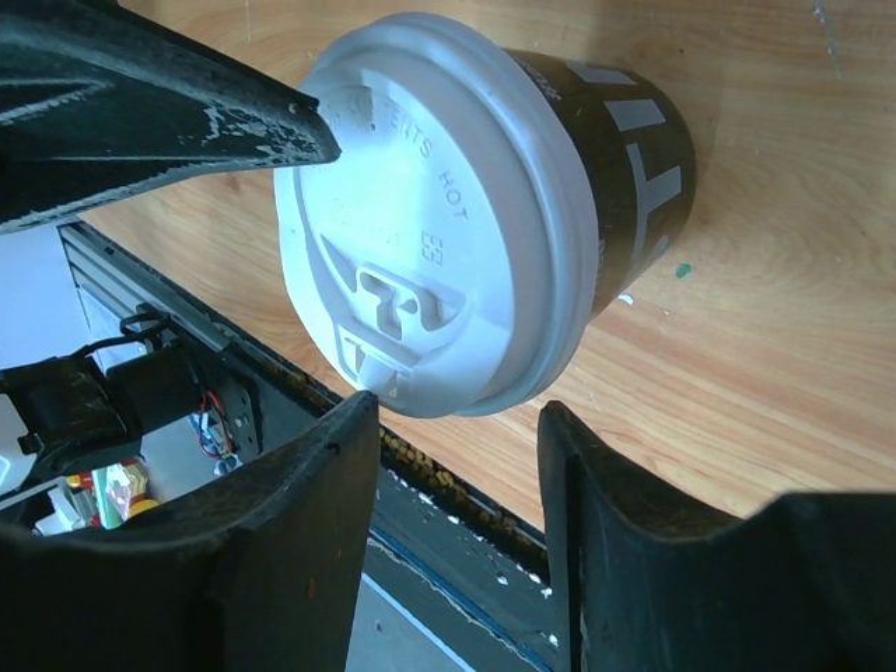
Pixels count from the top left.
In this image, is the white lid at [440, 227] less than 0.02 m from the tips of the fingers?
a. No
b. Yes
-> a
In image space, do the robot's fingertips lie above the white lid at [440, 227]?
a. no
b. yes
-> a
